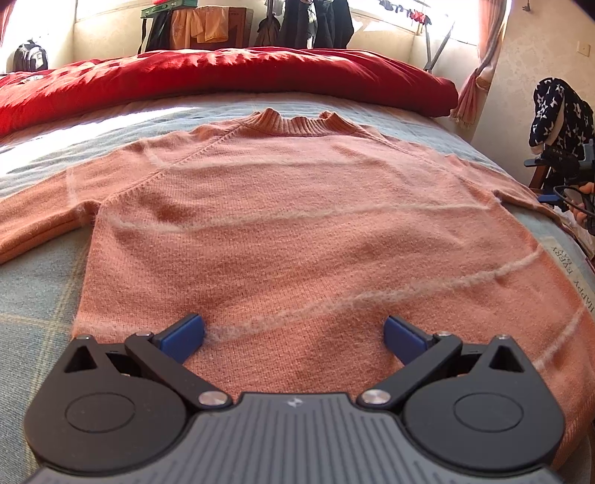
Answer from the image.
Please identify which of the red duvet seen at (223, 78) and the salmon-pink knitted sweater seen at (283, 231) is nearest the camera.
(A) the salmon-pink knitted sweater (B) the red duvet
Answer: (A) the salmon-pink knitted sweater
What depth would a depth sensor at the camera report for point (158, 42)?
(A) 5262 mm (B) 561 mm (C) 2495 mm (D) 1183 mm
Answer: (D) 1183 mm
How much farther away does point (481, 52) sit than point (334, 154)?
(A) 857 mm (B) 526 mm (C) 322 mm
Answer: (A) 857 mm
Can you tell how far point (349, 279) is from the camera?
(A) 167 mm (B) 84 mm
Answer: (A) 167 mm
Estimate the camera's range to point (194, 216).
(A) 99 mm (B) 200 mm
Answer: (B) 200 mm
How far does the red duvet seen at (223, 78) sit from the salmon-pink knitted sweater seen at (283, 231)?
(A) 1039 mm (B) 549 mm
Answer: (B) 549 mm
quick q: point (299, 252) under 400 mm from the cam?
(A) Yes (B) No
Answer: (A) Yes
